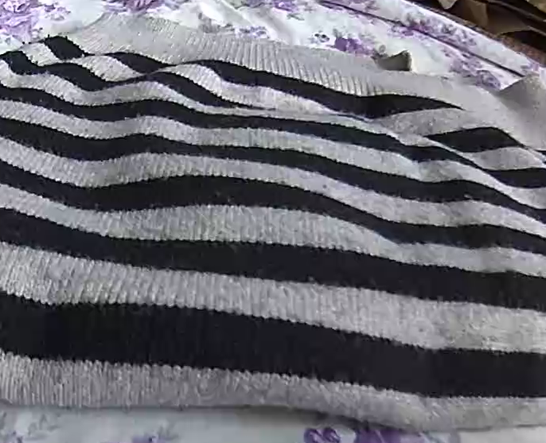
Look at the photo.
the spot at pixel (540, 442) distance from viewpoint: 5.3 inches
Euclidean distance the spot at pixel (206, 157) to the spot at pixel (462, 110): 6.3 inches
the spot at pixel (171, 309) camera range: 4.6 inches
